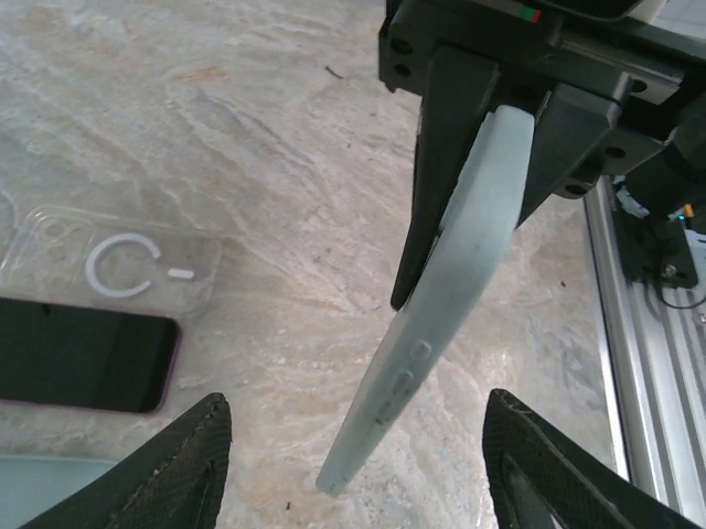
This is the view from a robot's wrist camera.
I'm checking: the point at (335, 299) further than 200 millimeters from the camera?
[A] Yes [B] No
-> [A] Yes
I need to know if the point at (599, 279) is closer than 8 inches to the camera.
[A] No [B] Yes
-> [A] No
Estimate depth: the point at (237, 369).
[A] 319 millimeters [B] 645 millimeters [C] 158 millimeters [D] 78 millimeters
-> [A] 319 millimeters
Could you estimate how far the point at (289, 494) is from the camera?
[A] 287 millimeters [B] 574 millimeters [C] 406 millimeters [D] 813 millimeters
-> [A] 287 millimeters
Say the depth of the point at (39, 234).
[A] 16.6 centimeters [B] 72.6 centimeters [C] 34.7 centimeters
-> [C] 34.7 centimeters
